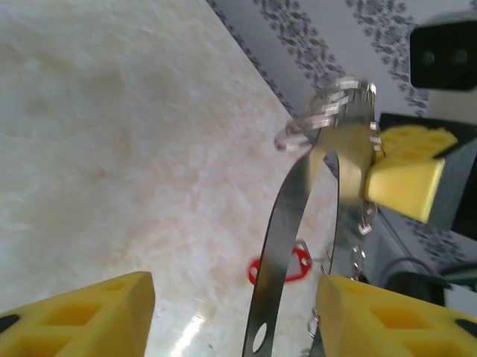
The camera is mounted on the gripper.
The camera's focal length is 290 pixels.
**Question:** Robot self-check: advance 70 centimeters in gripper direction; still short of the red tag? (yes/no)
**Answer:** no

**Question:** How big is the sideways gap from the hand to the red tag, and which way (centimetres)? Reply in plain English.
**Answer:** For the red tag: 10.3 centimeters to the right.

